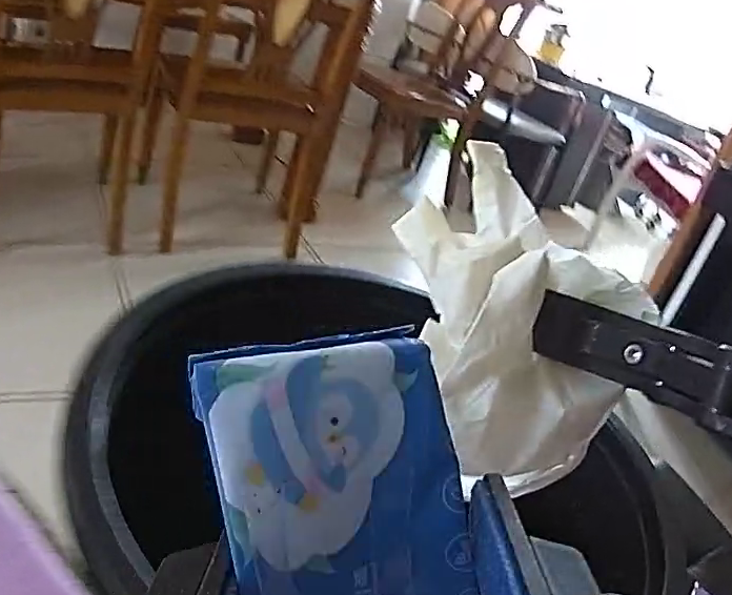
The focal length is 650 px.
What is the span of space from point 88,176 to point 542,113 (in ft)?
6.78

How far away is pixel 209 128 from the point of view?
2755 mm

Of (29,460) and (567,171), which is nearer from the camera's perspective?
(29,460)

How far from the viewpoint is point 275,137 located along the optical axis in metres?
2.29

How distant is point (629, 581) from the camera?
0.28 metres

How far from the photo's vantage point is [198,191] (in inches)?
86.96

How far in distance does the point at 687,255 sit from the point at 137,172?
187.1 cm

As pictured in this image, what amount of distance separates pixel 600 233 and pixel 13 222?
284.9 centimetres

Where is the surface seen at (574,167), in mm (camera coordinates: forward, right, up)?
(3228, 1085, 687)

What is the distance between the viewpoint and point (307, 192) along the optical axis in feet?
6.47

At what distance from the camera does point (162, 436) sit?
294 millimetres

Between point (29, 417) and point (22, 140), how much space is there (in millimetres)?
1444

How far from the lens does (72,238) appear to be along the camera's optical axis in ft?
5.65

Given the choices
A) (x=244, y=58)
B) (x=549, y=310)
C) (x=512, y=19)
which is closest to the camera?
(x=549, y=310)

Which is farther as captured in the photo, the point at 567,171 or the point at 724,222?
the point at 567,171

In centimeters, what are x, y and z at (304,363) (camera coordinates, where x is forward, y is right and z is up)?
(10.5, -1.0, -1.1)

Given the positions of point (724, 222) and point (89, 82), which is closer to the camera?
point (89, 82)

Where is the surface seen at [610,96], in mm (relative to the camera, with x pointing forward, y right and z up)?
(3205, 1305, 1097)

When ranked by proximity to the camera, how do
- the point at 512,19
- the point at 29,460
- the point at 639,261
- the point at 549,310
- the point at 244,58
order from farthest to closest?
the point at 639,261
the point at 512,19
the point at 244,58
the point at 29,460
the point at 549,310

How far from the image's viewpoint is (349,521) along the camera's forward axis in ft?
0.32

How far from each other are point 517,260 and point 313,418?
11.3 cm

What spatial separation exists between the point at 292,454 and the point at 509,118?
9.394 ft

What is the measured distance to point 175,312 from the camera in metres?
0.29
